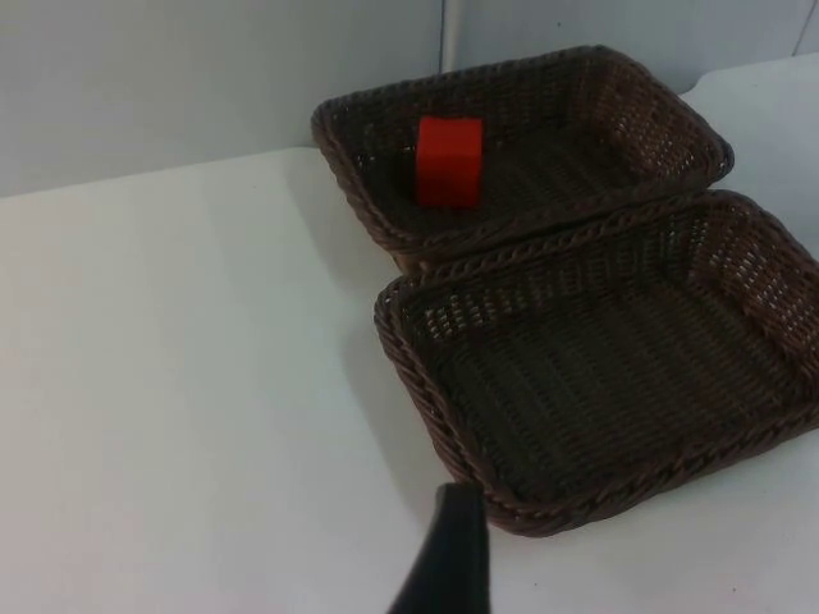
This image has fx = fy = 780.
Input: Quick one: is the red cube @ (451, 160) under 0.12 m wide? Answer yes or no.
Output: yes
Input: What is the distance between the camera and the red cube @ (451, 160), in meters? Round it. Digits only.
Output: 0.59
